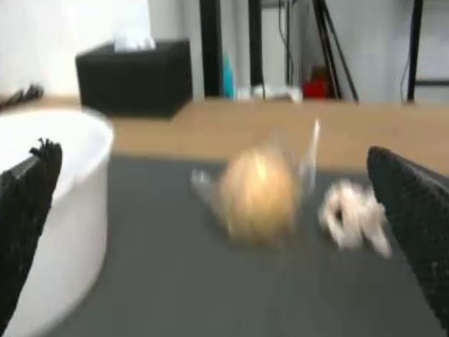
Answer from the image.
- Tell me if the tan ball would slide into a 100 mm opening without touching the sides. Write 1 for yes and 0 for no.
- 1
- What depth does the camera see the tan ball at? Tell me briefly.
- Roughly 349 mm from the viewpoint.
